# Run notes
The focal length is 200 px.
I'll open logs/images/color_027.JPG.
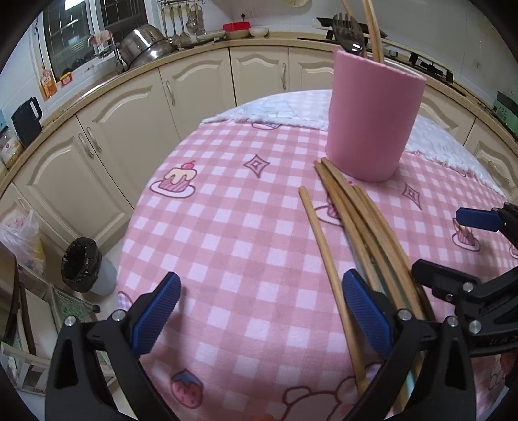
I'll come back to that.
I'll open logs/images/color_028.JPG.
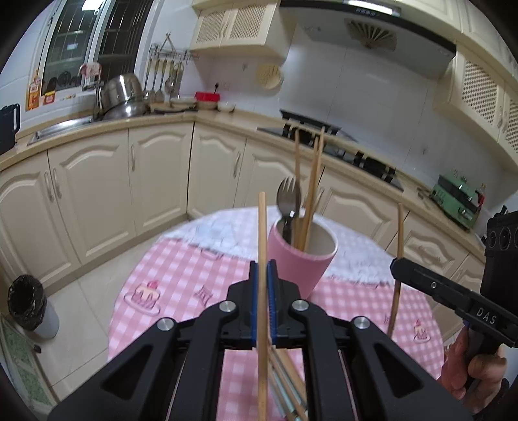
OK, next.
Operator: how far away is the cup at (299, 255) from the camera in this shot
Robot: 7.7 inches
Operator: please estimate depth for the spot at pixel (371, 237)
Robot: 30.4 inches
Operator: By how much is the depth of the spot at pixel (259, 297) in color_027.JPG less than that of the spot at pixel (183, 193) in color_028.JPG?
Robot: 46.5 inches
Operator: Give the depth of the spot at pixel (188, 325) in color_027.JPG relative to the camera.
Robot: 4.1 inches
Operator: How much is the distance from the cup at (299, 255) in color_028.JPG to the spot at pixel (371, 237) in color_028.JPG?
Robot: 28.7 inches
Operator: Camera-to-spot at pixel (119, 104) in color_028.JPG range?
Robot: 29.9 inches
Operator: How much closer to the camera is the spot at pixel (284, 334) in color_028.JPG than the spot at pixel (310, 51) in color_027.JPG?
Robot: 21.0 inches
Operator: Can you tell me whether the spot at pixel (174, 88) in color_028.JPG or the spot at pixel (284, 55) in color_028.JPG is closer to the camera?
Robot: the spot at pixel (284, 55) in color_028.JPG
